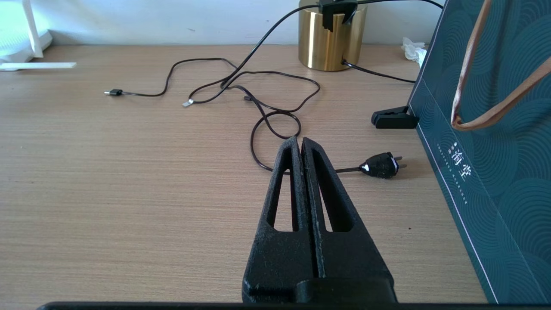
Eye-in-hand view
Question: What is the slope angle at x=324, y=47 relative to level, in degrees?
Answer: Around 88 deg.

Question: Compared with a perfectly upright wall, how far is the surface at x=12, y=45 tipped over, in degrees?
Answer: Around 87 deg.

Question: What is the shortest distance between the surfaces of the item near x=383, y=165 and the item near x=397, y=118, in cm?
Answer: Around 6.4 centimetres.

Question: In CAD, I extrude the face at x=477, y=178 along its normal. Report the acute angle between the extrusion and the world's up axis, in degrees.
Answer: Around 90 deg.

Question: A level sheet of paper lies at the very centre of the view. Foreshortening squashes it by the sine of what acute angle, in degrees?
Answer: Around 47 deg.

